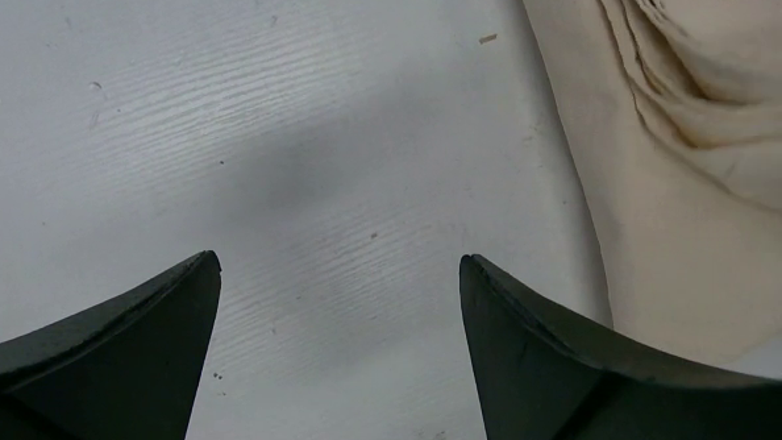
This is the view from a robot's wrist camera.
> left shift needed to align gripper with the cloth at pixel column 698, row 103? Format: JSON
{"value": false}
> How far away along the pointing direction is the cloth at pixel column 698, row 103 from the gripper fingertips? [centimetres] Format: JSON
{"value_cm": 10.2}
